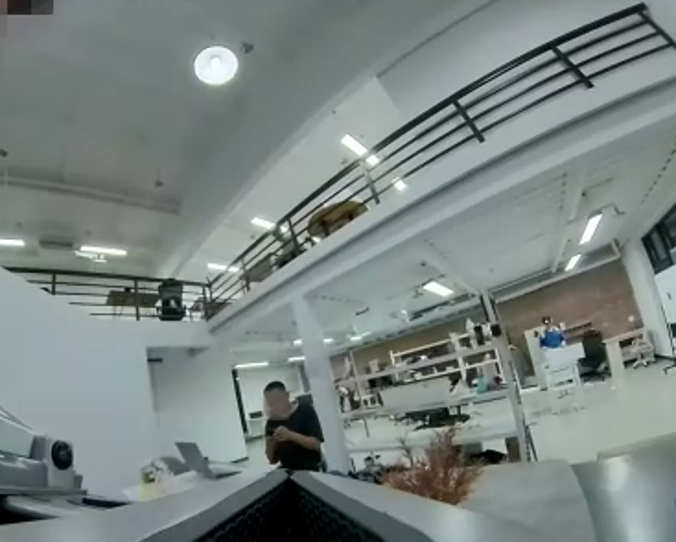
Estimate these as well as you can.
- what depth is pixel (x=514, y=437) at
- Roughly 2.03 m
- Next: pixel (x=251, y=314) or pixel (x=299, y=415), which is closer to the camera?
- Pixel (x=299, y=415)
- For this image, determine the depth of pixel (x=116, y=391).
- Roughly 2.10 m
